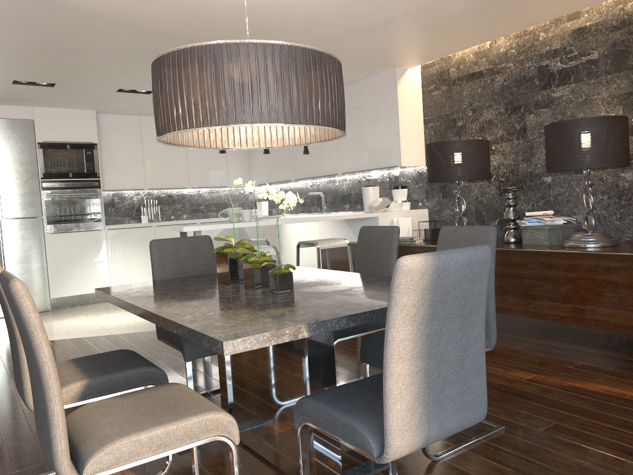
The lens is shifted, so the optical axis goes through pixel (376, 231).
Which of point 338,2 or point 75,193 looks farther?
point 75,193

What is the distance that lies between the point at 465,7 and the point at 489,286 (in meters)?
2.42

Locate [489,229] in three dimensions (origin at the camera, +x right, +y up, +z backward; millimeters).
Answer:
(536, 14, -2568)

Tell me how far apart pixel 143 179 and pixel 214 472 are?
6.16m

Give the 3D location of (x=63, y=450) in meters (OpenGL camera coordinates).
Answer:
(-0.83, -0.58, -1.44)

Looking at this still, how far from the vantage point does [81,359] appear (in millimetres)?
2397

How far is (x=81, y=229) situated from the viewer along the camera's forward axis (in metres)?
6.93

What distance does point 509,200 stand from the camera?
4.70m

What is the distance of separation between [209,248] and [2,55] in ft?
9.43

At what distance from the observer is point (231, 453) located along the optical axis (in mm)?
1741

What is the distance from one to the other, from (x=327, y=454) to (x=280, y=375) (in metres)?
0.36

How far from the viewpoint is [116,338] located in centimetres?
498

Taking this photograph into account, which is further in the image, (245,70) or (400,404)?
(245,70)

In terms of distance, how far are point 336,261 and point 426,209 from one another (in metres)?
1.19

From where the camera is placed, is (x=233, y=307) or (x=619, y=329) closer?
(x=233, y=307)

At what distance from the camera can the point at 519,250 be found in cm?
421

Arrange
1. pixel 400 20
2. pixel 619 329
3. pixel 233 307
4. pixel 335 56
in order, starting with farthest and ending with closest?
pixel 400 20, pixel 619 329, pixel 335 56, pixel 233 307

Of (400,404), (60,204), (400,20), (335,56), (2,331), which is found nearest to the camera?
(400,404)

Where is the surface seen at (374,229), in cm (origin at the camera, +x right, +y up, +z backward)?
(-1, 1, -325)

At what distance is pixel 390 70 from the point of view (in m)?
5.76

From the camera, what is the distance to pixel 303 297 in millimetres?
2082

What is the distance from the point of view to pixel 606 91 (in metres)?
4.30

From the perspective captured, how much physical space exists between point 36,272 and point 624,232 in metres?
6.55
